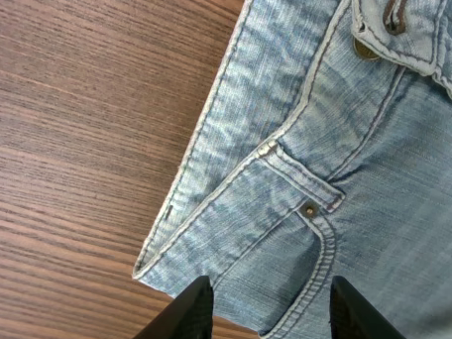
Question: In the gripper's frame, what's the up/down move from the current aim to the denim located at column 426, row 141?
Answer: Up: 0.7 in

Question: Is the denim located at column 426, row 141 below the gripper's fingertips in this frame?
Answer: No

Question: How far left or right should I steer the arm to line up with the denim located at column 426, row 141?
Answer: Right: 3.1 in

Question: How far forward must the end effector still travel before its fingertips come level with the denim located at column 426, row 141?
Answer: 3.4 in

